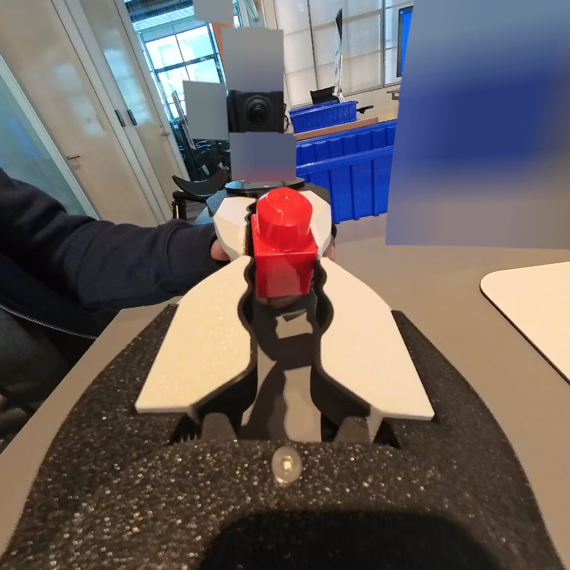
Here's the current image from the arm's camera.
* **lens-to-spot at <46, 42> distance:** 1.995 m
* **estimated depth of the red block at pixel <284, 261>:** 0.132 m
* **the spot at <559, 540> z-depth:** 0.121 m
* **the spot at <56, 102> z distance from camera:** 2.018 m
